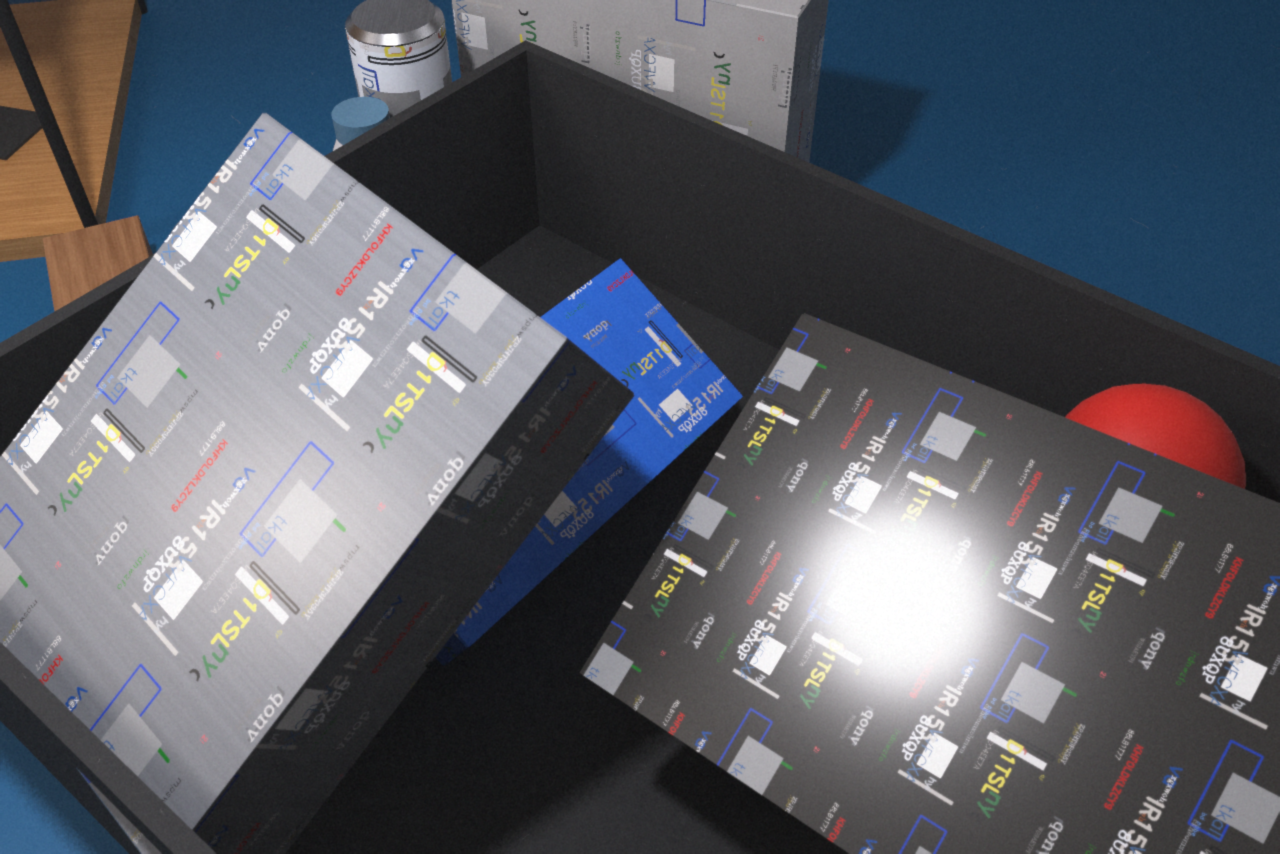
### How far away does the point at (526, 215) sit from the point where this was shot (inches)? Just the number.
28.3

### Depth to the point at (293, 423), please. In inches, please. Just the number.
15.5

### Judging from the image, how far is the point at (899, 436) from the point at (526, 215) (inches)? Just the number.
14.4

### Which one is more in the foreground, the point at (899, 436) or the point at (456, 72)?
point at (899, 436)

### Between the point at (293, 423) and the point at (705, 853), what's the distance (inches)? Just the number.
8.9

